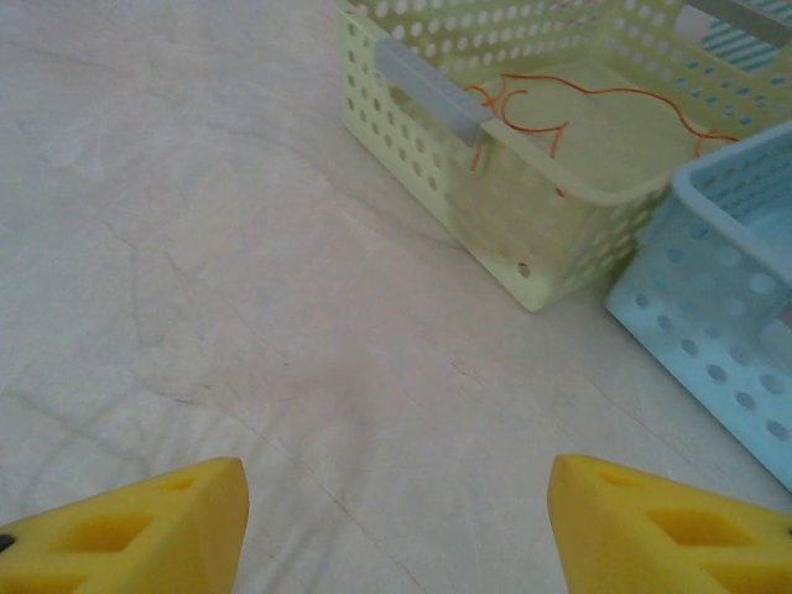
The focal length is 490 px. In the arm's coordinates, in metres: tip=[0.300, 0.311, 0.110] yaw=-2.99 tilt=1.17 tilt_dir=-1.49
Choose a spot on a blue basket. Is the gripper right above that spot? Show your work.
Blue basket: at (718, 347)
Spot straight below the gripper: (355, 582)
Gap right in the picture ≈ 0.145 m
Gap up in the picture ≈ 0.082 m
Picture right, in the arm's axes = (cos(yaw), sin(yaw)) = (cos(-2.99), sin(-2.99)) = (-0.989, -0.151)
Picture up, in the arm's axes = (-sin(yaw), cos(yaw)) = (0.151, -0.989)
Move = gap right × picture right + gap up × picture up = 0.145 × (-0.989, -0.151) + 0.082 × (0.151, -0.989) = (-0.131, -0.103) m
Target = tip + move = (0.300, 0.311) + (-0.131, -0.103) = (0.169, 0.208) m
Distance to move = √((-0.131)² + (-0.103)²) = 0.167 m
Lined up (within 0.02 m)? 0.167 ≥ 0.02, so no
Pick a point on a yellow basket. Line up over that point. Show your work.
Yellow basket: at (520, 235)
Spot straight below the gripper: (355, 582)
Gap right in the picture ≈ 0.067 m
Gap up in the picture ≈ 0.136 m
Picture right, in the arm's axes = (cos(yaw), sin(yaw)) = (cos(-2.99), sin(-2.99)) = (-0.989, -0.151)
Picture up, in the arm's axes = (-sin(yaw), cos(yaw)) = (0.151, -0.989)
Move = gap right × picture right + gap up × picture up = 0.067 × (-0.989, -0.151) + 0.136 × (0.151, -0.989) = (-0.046, -0.145) m
Target = tip + move = (0.300, 0.311) + (-0.046, -0.145) = (0.254, 0.166) m
Distance to move = √((-0.046)² + (-0.145)²) = 0.152 m
Lined up before the move (within 0.02 m)? 0.152 ≥ 0.02, so no
